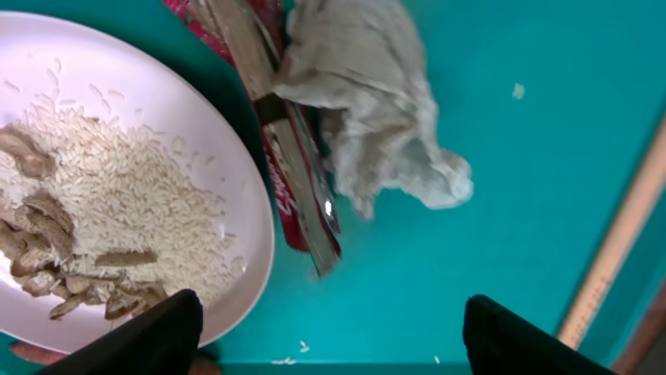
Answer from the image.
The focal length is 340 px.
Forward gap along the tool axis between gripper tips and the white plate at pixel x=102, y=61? The white plate: 0.080 meters.
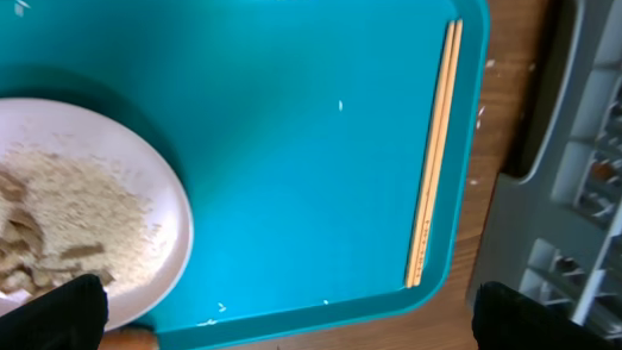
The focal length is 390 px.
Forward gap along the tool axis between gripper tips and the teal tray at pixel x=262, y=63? The teal tray: 0.199 meters.
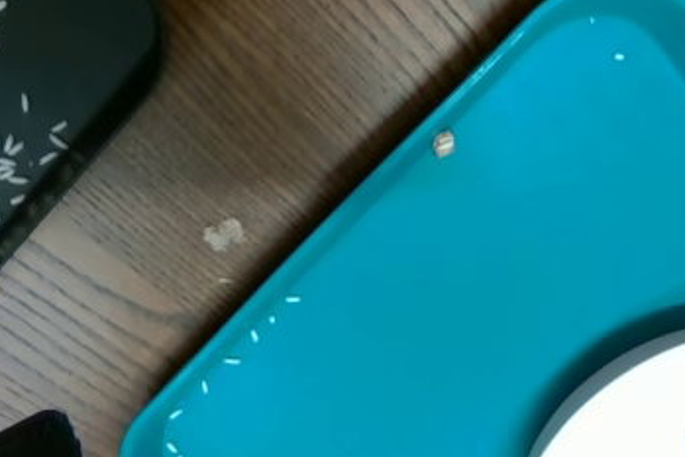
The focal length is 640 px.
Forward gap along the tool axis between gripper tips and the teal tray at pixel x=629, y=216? The teal tray at pixel x=629, y=216: 0.172 meters.
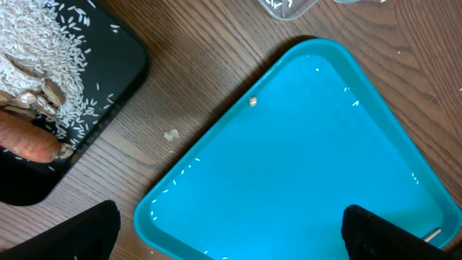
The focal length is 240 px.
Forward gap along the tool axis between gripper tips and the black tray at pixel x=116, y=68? The black tray at pixel x=116, y=68: 0.143 meters.
